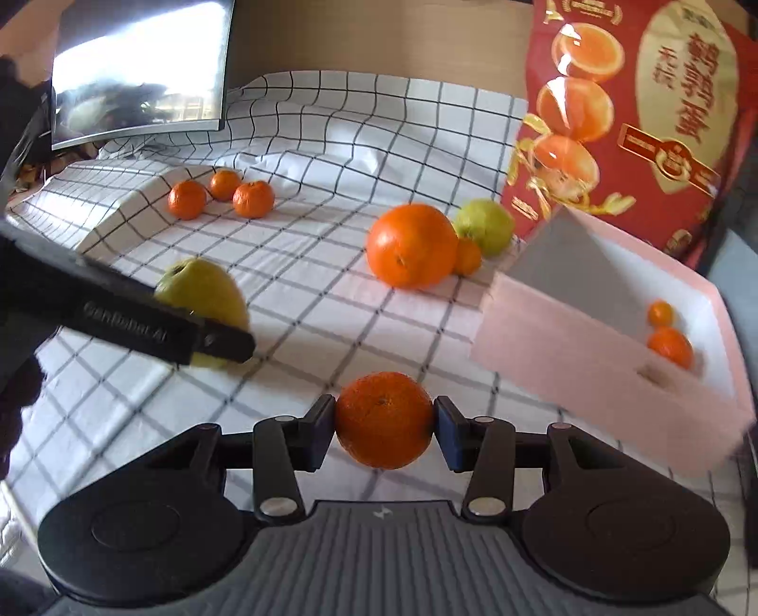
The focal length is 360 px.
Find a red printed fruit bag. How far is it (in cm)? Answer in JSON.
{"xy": [639, 118], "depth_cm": 22.7}
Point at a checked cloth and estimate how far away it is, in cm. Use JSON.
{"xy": [308, 294], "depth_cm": 26.9}
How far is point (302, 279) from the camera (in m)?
0.28
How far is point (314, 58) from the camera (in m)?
0.42
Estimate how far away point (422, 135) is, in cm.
42.6
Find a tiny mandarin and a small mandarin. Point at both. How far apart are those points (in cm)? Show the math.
Tiny mandarin: pixel (467, 256), depth ≈ 29.3 cm
Small mandarin: pixel (383, 419), depth ≈ 11.5 cm
Difference across the image ≈ 11.3 cm
Depth difference = 29.3 - 11.5 = 17.8 cm
Straight-line distance = sqrt(difference across the image^2 + depth difference^2) = sqrt(11.3^2 + 17.8^2) = 21.1 cm
